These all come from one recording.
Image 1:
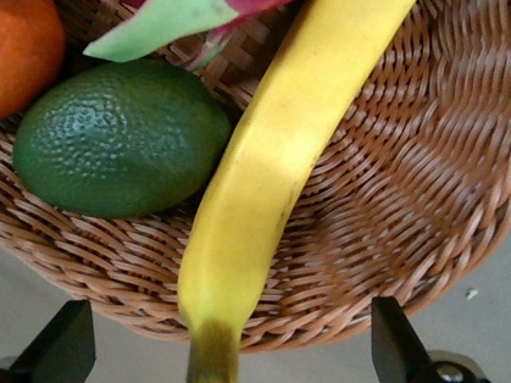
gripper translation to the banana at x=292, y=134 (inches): right by 0.9, up by 2.3 and forward by 1.0
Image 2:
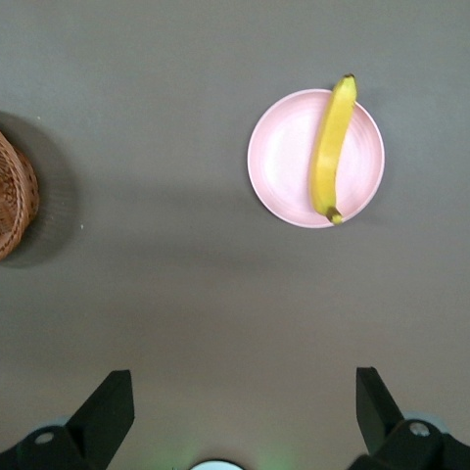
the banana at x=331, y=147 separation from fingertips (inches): 15.8
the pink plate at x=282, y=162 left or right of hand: right
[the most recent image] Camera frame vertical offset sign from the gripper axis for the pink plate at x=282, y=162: up
